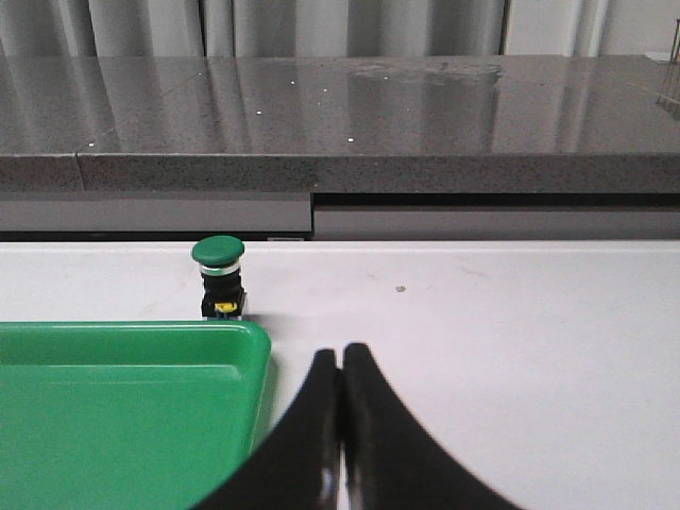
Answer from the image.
foreground pick, point (345, 141) vs point (267, 374) - Point (267, 374)
point (351, 250) depth from viewpoint - 54.1 cm
farthest of point (118, 274) and point (205, 405) - Point (118, 274)
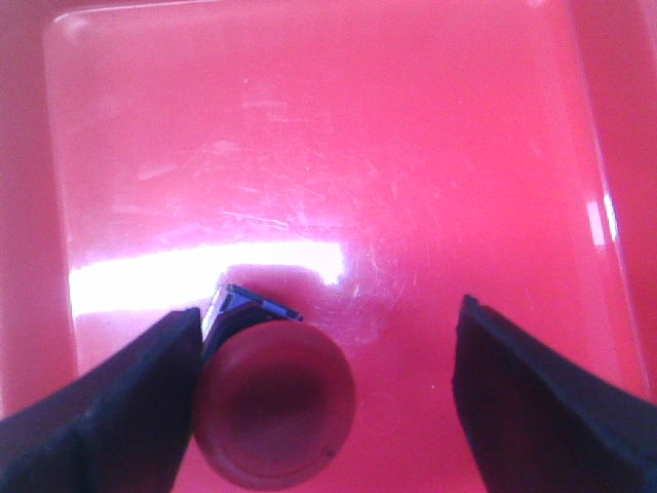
foreground pick, point (520, 393) vs point (554, 45) - Point (520, 393)
point (182, 17) depth from viewpoint - 20.2 cm
